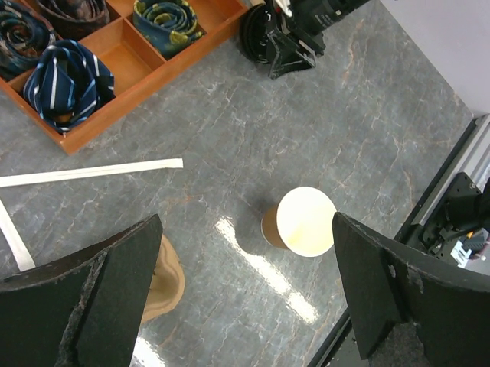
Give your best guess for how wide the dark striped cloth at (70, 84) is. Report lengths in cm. 9.2 cm.
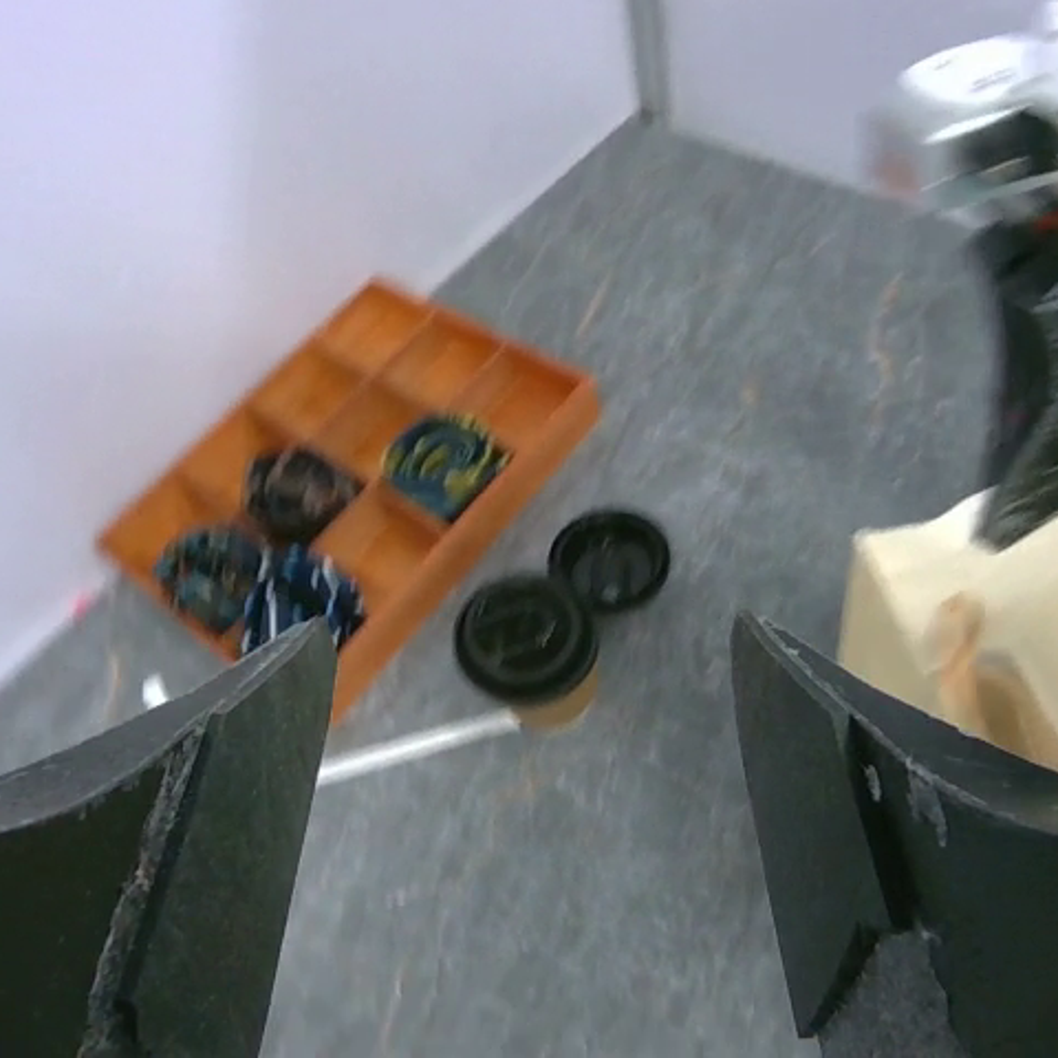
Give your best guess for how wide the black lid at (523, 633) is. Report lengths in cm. 8.6 cm.
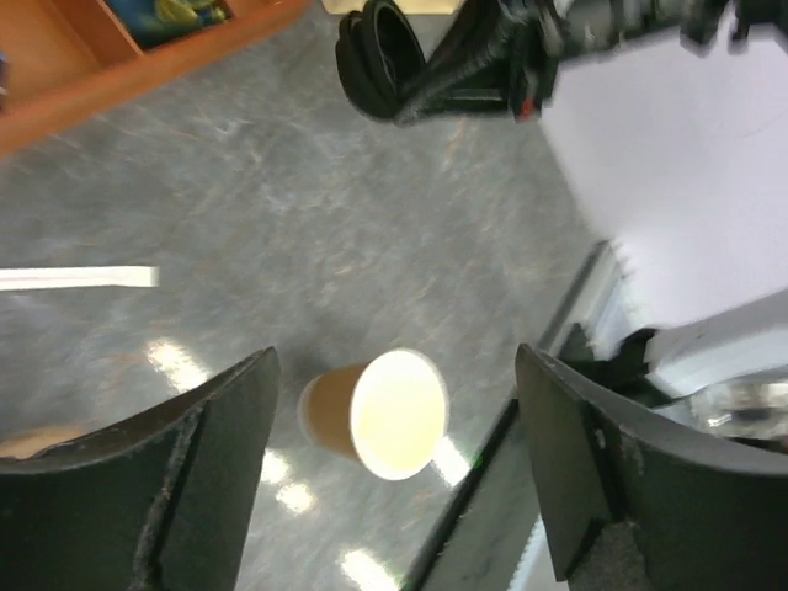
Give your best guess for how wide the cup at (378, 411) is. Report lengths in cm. 10.5 cm.
